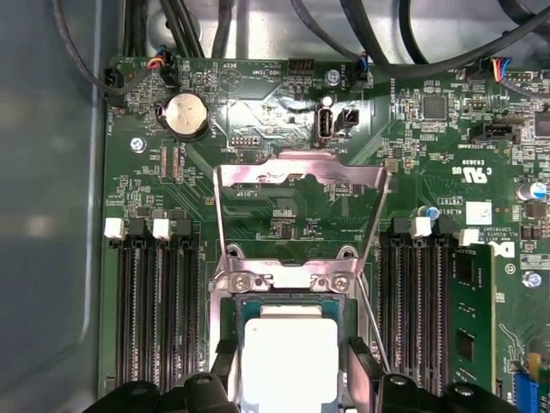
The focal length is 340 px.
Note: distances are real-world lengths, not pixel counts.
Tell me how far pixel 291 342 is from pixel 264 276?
1.27 inches

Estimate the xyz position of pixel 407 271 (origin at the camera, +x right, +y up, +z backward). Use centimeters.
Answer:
(6.4, -2.9, -16.3)

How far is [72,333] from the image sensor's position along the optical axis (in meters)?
0.14

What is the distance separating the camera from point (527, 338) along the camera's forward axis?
16.7 cm

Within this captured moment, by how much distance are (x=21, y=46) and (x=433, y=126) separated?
17.4 cm

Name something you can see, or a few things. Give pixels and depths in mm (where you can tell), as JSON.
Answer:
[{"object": "cpu cover", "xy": [301, 169]}, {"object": "green memory stick", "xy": [469, 318], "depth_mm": 146}]

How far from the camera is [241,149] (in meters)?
0.17

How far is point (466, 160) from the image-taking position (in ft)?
0.56

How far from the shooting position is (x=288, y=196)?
0.544 ft

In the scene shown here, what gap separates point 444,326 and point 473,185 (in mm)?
71

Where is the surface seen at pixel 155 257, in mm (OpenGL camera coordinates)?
(-55, -22, -159)

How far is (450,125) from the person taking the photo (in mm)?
170

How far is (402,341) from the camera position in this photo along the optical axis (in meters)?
0.16

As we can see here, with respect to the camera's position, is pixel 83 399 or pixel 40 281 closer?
pixel 40 281

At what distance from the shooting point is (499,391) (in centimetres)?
15.8

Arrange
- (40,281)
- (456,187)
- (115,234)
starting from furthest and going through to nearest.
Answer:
(456,187) → (115,234) → (40,281)

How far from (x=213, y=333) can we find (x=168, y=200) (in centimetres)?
6.7

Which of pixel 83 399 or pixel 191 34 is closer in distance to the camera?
pixel 83 399
